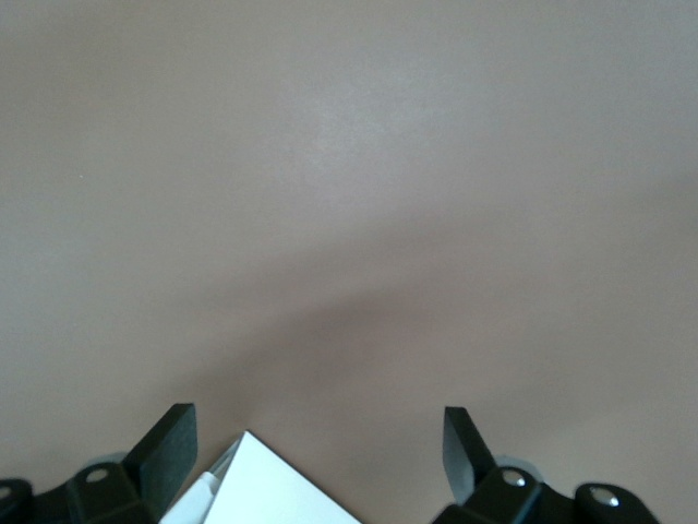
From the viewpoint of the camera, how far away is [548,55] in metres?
0.413

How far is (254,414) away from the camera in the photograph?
1.613 feet

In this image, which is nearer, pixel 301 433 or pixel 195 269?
pixel 195 269

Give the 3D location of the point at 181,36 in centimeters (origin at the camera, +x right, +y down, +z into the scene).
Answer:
(-16.9, -22.5, 41.5)

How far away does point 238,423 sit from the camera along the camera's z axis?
494 mm

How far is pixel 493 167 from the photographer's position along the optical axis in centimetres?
43.5

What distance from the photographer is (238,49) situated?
416 mm

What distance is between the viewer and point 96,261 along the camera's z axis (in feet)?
1.506

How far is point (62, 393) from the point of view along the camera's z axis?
48.9cm

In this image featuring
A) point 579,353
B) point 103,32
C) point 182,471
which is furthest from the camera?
point 579,353

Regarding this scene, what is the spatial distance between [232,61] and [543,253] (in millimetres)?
378

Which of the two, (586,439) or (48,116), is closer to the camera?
(48,116)

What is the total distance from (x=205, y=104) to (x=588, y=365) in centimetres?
50.2

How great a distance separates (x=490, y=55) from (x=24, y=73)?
468 millimetres

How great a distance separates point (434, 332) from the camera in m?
0.469

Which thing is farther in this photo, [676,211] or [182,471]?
[676,211]

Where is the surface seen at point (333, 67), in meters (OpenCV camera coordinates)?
(-0.019, -0.196, 0.418)

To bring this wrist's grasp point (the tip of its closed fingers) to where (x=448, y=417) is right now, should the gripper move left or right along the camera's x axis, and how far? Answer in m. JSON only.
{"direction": "right", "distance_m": 0.044}

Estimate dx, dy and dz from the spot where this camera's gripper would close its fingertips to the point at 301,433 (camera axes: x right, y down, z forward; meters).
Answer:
(-0.048, 0.140, 0.331)

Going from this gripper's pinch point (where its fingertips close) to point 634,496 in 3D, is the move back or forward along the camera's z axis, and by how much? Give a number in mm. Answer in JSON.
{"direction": "back", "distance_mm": 65}

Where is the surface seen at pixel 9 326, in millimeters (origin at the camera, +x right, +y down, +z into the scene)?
(-389, 72, 474)

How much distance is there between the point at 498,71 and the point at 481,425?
0.386 meters

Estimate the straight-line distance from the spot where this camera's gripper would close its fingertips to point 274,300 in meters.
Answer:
0.311

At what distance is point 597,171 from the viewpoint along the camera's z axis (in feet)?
1.423

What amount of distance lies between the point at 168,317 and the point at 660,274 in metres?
0.542

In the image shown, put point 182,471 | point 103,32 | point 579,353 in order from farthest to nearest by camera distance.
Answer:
point 579,353 → point 103,32 → point 182,471

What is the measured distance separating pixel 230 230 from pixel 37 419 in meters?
0.331
